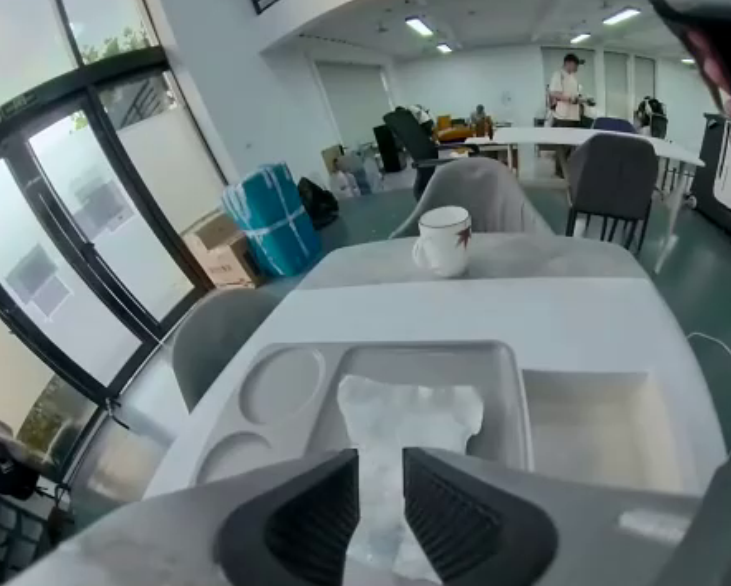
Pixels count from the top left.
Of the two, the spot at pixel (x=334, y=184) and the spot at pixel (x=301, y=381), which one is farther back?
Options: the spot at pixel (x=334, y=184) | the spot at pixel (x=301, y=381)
the spot at pixel (x=334, y=184)

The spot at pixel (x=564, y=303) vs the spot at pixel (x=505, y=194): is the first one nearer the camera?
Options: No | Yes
Yes

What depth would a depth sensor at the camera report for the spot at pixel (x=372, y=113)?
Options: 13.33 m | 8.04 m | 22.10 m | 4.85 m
4.85 m

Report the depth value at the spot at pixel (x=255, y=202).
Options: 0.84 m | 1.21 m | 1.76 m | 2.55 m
1.76 m

